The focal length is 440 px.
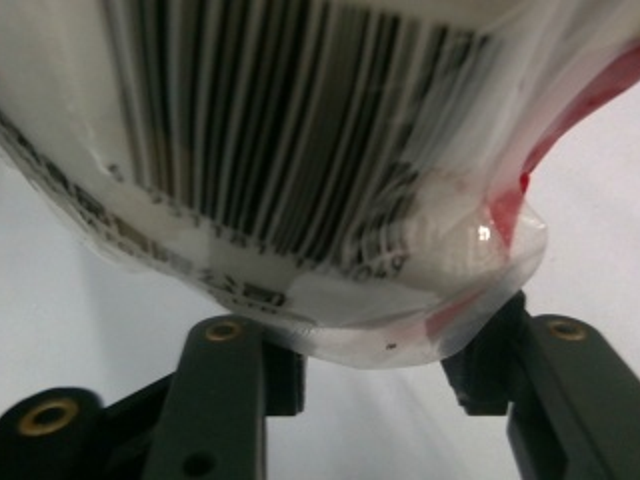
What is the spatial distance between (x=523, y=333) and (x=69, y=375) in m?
0.15

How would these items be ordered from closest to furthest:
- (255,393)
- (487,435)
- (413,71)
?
(413,71) → (255,393) → (487,435)

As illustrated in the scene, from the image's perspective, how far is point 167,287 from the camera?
0.17 metres

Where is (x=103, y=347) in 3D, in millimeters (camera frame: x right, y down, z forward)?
(-79, 39, 159)

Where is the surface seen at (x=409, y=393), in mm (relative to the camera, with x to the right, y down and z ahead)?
(27, 47, 132)

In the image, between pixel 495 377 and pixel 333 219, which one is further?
pixel 495 377

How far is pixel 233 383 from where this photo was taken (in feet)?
0.20

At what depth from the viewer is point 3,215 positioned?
0.21m

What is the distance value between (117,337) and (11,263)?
72mm

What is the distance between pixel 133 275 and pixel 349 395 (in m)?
0.10

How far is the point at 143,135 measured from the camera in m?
0.04

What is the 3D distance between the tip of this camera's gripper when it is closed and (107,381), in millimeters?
102

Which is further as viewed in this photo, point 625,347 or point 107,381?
point 107,381

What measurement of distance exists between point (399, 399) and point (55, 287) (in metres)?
0.14

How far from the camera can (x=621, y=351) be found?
12.9 cm

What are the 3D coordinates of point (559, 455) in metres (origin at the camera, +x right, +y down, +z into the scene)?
(0.036, 0.032, 0.063)

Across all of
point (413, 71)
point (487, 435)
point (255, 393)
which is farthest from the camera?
point (487, 435)

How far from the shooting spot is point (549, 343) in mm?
67

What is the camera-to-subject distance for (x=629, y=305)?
0.14 m

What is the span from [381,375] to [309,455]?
0.105ft

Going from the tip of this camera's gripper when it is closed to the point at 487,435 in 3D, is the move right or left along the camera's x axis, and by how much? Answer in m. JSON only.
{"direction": "right", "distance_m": 0.035}

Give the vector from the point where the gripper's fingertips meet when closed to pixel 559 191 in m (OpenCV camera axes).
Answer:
(0.082, -0.028, 0.055)

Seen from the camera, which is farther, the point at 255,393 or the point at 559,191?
the point at 559,191

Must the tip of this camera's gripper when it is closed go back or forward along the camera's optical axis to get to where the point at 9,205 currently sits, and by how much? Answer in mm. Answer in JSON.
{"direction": "forward", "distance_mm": 102}

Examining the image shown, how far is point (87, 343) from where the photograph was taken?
0.529ft

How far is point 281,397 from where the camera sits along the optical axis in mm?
83
